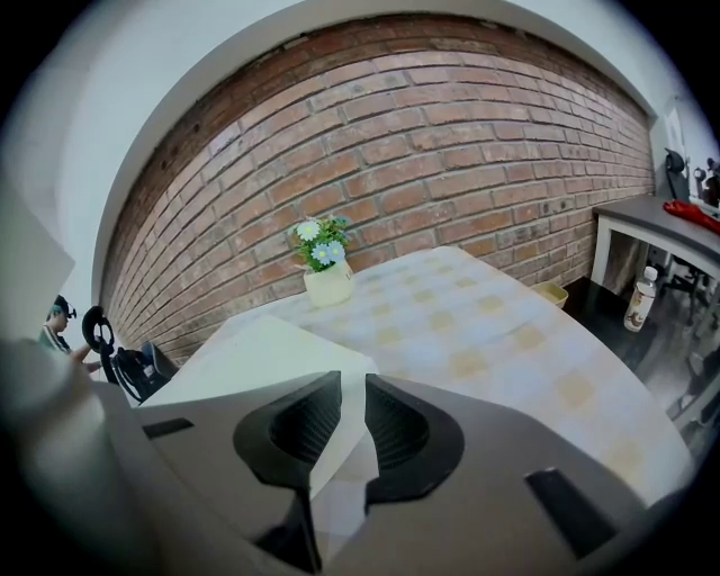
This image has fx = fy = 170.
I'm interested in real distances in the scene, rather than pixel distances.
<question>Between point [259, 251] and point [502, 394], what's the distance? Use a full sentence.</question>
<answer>Point [502, 394] lies at a distance from point [259, 251] of about 556mm.</answer>
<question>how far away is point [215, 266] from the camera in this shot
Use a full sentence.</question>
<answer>The z-distance from the camera to point [215, 266] is 459mm.</answer>
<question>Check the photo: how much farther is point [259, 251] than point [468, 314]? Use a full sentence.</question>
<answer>Point [259, 251] sits deeper in the scene than point [468, 314], by 241mm.</answer>
